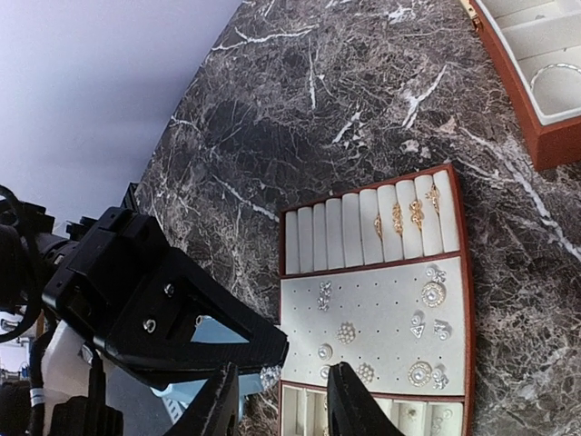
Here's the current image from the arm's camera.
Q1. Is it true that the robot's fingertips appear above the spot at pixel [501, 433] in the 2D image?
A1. Yes

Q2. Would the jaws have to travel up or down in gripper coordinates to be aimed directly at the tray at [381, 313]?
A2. down

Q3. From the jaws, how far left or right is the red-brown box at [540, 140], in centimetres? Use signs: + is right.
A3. 13.9

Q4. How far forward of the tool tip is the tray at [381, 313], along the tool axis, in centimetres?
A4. 8.8

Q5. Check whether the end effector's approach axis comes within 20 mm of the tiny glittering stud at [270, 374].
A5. No

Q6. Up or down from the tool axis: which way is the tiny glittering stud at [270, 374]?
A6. down

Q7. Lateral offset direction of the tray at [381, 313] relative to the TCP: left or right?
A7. right

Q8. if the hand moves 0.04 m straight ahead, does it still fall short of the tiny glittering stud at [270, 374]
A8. No

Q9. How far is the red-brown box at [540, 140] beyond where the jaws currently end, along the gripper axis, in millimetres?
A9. 68

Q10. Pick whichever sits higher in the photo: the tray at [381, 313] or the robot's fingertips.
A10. The tray at [381, 313]

